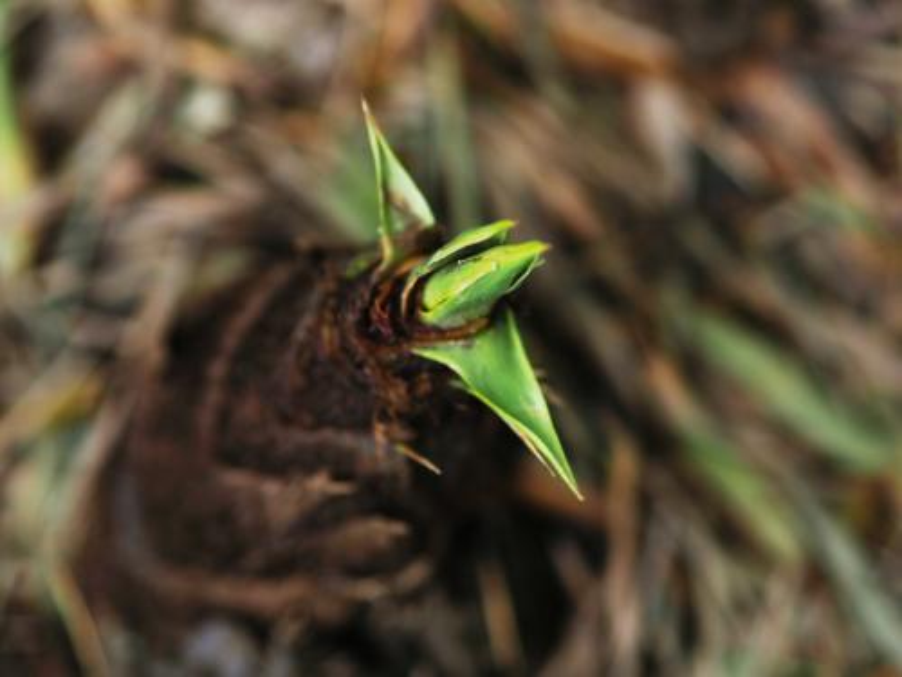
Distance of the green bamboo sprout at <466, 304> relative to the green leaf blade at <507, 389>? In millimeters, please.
About 15 mm
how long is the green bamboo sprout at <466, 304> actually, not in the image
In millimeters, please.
About 69 mm
